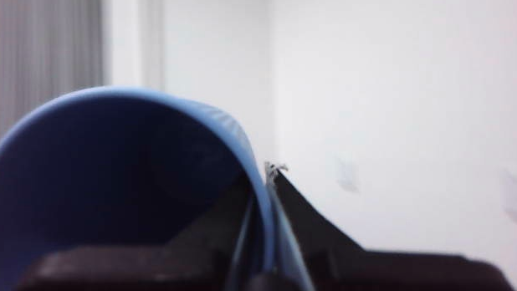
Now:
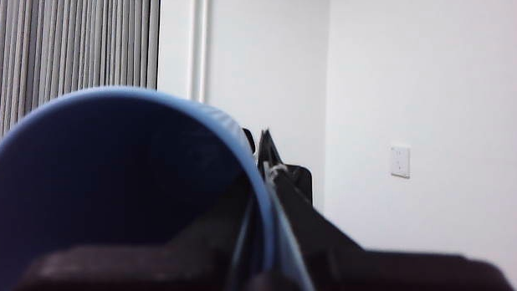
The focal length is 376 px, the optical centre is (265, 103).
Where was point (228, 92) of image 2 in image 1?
hidden
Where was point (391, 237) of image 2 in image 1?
hidden
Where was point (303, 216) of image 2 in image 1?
on the gripper
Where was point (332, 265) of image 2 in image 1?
on the gripper
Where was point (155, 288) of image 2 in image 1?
on the gripper
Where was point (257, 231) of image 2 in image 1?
on the gripper
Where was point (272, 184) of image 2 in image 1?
on the gripper
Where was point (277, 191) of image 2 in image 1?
on the gripper
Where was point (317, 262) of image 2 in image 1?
on the gripper
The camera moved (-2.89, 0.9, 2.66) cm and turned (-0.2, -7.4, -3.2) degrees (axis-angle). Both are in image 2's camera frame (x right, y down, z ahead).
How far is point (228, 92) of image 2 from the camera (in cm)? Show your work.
Same point in image 1: hidden, so can't triangulate
Depth ≈ 159.4 cm
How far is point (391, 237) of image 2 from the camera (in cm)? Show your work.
Same point in image 1: hidden, so can't triangulate
Depth ≈ 126.4 cm
